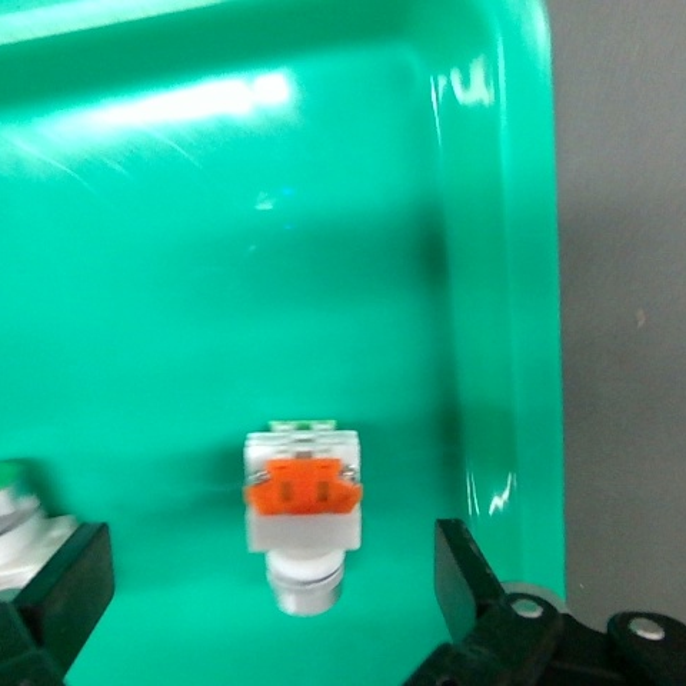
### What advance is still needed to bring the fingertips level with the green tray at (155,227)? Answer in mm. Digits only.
23

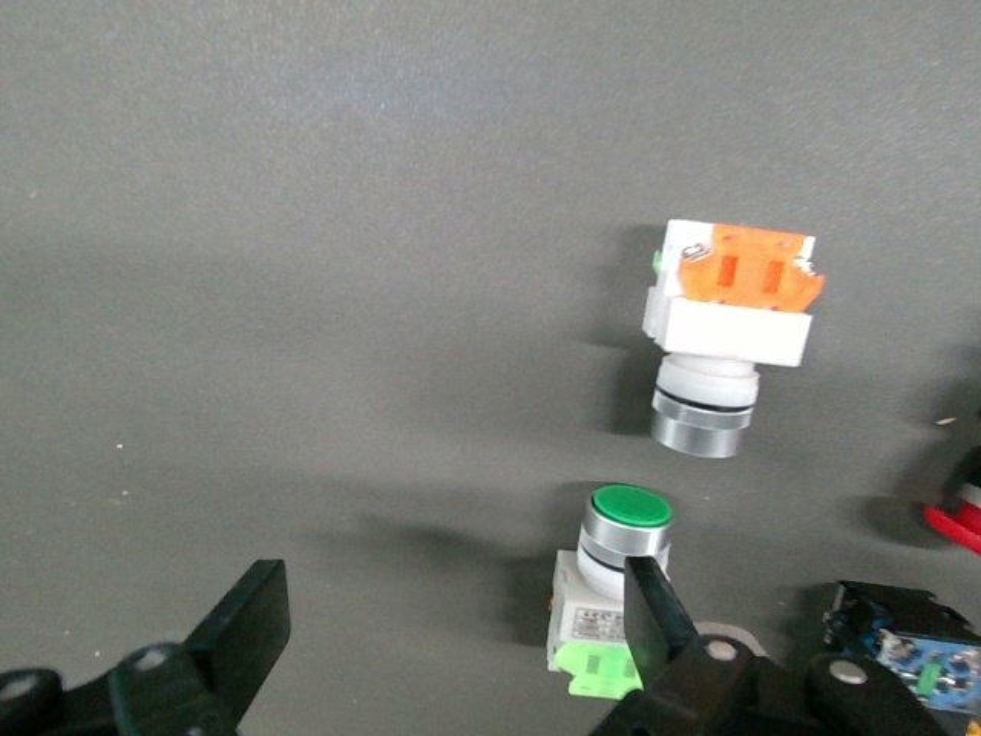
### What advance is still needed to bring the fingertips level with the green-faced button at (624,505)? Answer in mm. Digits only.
19

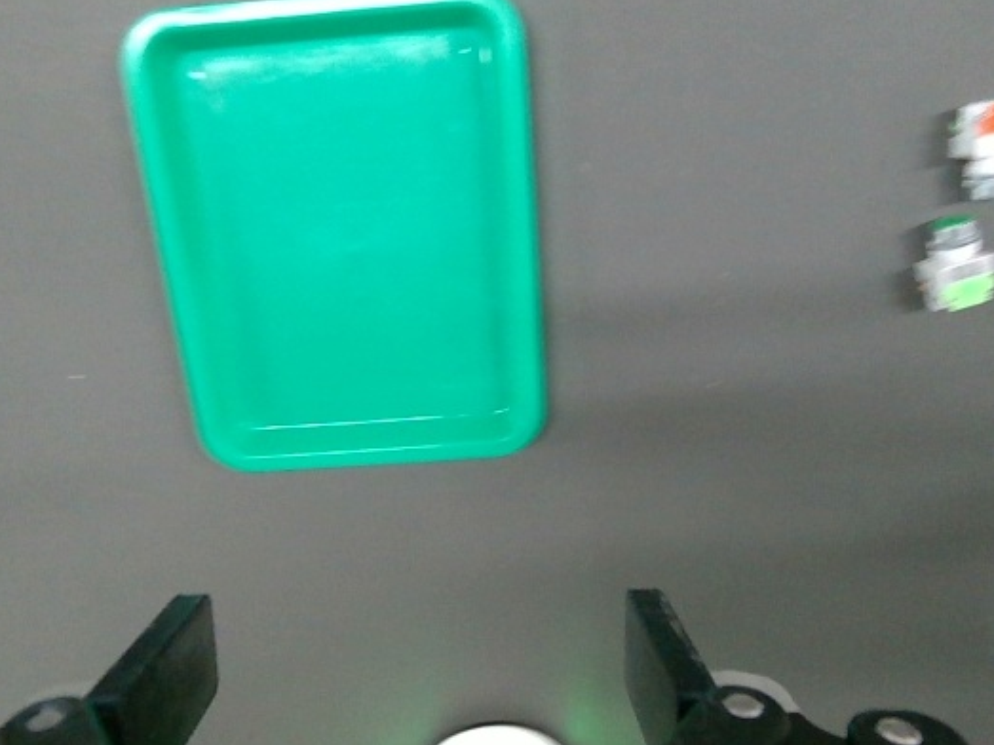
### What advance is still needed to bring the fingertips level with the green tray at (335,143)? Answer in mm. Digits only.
376

